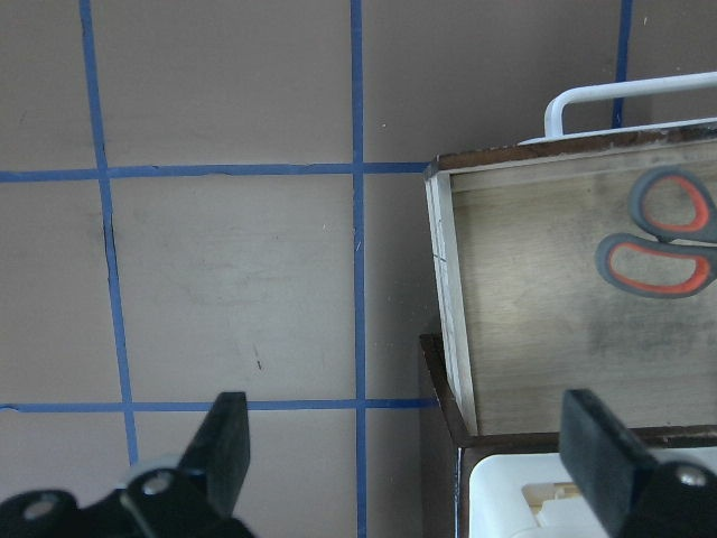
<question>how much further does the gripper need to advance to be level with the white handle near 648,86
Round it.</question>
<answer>roughly 0.21 meters</answer>
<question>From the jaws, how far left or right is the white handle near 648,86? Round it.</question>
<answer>0.17 meters to the right</answer>
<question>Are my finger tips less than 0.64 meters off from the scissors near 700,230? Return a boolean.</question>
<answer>true</answer>
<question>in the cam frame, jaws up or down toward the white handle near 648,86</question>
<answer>up</answer>
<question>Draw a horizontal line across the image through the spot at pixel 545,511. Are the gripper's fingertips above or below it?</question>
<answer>above</answer>
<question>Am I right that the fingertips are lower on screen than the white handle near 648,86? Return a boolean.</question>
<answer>true</answer>
